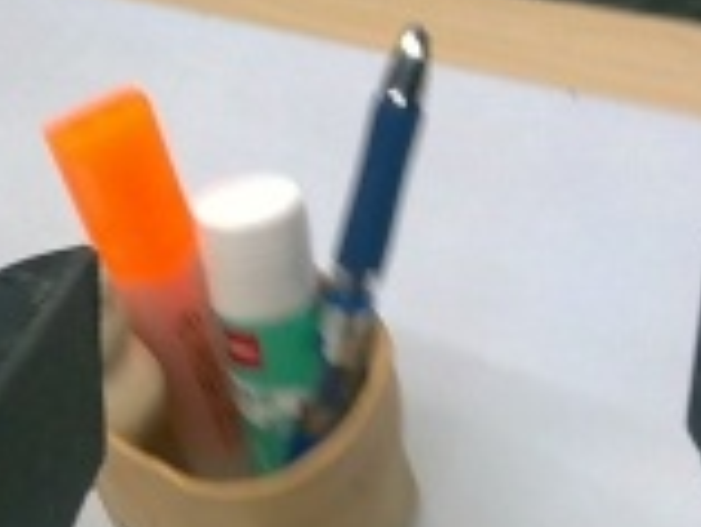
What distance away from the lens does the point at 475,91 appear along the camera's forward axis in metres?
0.41

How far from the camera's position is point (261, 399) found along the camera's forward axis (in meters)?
0.23

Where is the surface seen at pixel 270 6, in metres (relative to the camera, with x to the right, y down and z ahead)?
(-0.045, -0.142, 0.532)

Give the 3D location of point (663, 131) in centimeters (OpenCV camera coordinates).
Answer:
(11.9, -5.1, 37.6)

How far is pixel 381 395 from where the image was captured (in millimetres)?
210

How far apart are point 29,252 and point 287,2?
0.23 metres

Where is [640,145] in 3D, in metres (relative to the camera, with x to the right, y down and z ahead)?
(0.110, -0.045, 0.372)

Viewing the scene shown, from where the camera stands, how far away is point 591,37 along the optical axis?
1.533 ft

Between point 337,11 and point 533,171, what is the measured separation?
0.19 m

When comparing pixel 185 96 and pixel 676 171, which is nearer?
pixel 676 171

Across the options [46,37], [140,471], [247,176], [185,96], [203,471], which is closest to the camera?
[140,471]

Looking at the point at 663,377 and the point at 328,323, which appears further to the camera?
the point at 663,377

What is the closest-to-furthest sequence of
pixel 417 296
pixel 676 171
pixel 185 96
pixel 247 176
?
1. pixel 417 296
2. pixel 676 171
3. pixel 247 176
4. pixel 185 96

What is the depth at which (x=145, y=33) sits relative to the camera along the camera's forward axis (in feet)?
1.60

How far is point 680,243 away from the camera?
0.33 m

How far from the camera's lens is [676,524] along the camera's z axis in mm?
262

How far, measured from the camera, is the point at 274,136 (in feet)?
1.35

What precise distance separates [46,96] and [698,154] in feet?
0.96

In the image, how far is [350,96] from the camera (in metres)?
0.42

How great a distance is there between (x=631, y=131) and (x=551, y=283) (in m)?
0.09

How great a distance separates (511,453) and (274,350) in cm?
9.6

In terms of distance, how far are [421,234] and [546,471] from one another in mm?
108

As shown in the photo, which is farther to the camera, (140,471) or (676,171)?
(676,171)
